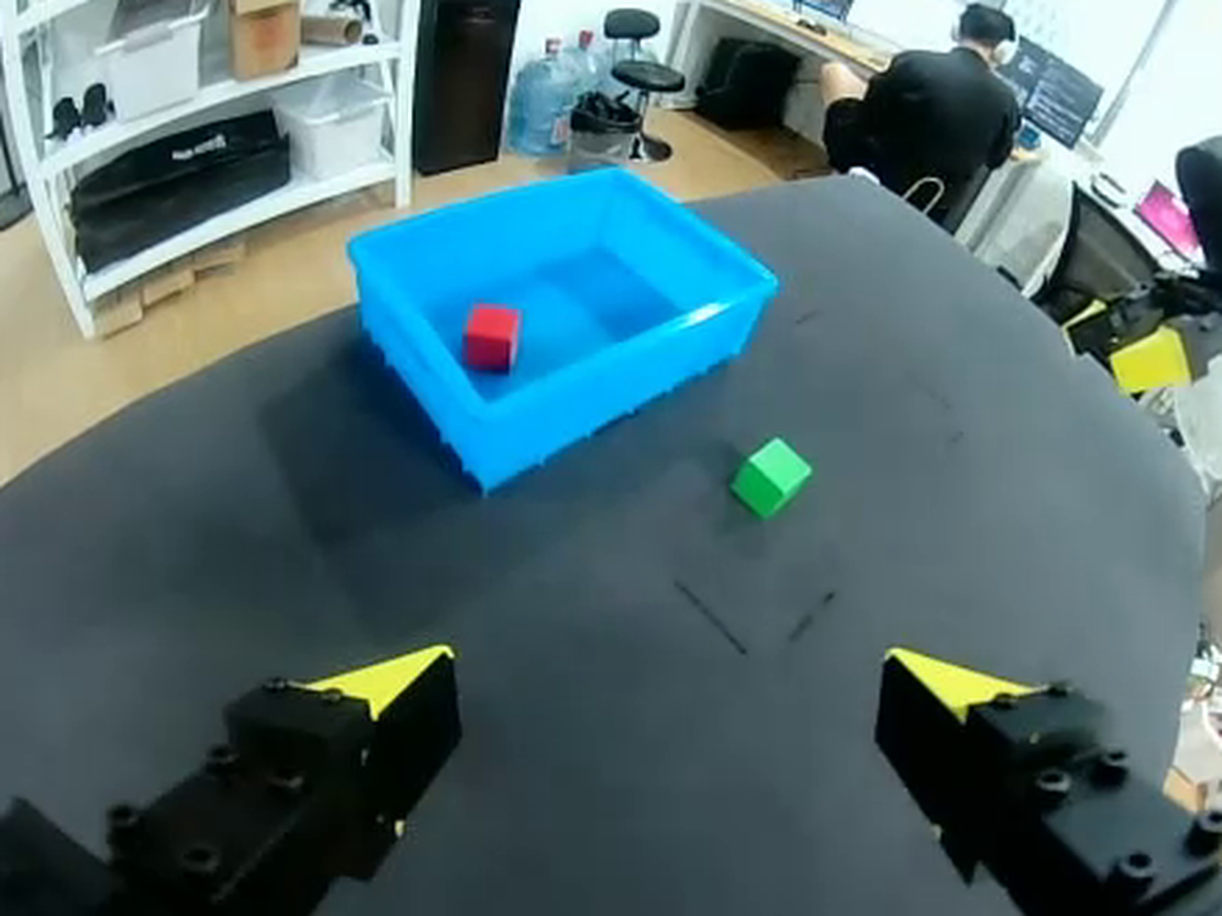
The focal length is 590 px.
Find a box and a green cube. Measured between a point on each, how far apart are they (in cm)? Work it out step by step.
Box: at (588, 391), depth ≈ 30.3 cm
Green cube: at (772, 477), depth ≈ 32.1 cm
Gap in the image plane ≈ 10.9 cm
Depth gap = 32.1 - 30.3 = 1.8 cm
Total distance = √(gap in the image plane² + depth gap²) = √(10.9² + 1.8²) = 11.0 cm
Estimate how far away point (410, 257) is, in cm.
33.2
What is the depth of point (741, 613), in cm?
29.5
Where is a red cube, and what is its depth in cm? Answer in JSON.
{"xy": [491, 332], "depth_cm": 32.8}
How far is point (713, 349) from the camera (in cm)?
38.5
